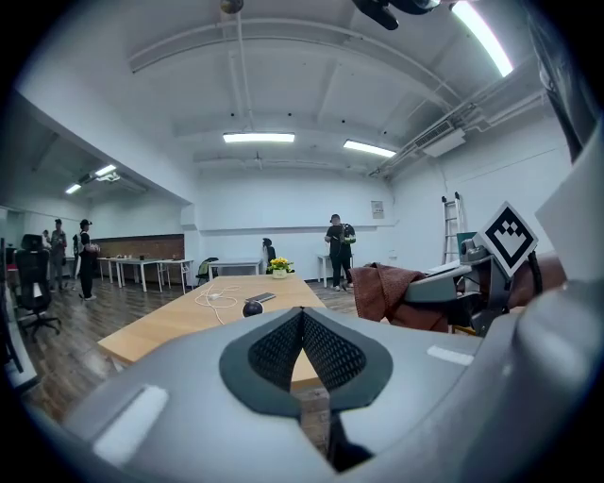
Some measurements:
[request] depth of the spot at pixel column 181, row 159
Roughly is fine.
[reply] 2.2 m
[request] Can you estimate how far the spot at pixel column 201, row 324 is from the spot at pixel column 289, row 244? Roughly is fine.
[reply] 3.1 m
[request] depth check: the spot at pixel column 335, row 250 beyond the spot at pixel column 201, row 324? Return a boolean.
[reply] true
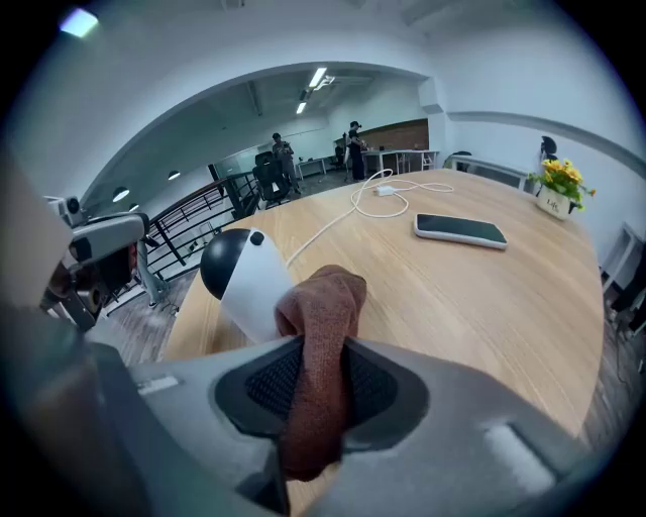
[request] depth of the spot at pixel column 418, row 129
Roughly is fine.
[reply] 2.3 m
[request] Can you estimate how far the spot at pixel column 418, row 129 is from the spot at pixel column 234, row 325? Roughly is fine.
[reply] 4.1 m
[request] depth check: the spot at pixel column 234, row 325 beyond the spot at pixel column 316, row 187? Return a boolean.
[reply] false
